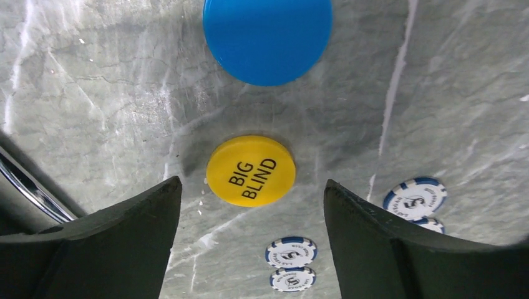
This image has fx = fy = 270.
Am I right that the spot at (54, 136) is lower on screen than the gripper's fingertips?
no
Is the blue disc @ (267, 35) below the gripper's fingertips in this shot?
no
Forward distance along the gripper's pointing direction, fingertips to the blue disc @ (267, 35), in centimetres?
approx. 2.2 centimetres
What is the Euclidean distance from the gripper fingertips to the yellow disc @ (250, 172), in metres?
approx. 0.006 metres
